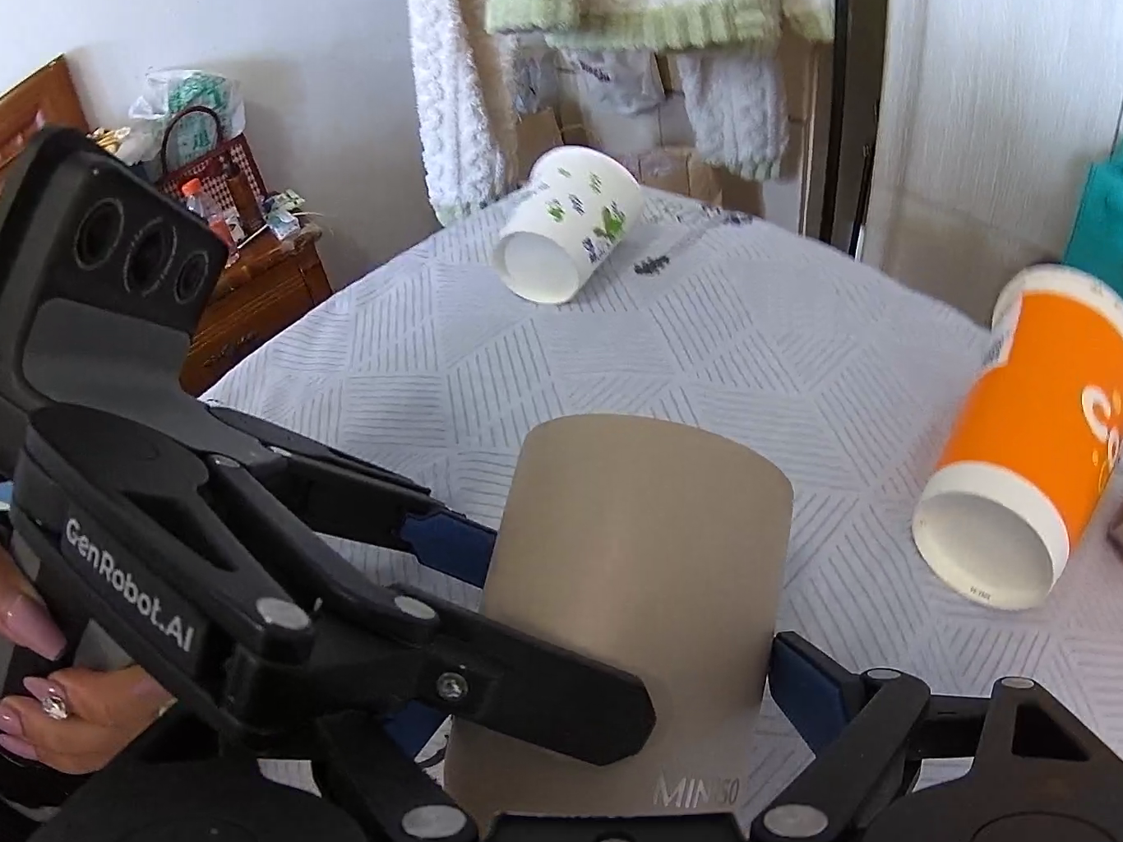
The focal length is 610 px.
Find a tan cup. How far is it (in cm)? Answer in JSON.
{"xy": [644, 536], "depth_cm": 11.4}
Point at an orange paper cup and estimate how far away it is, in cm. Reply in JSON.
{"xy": [1027, 462], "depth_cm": 16.2}
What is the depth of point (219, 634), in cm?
6.5
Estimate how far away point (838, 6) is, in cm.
47.2
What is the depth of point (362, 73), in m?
1.001
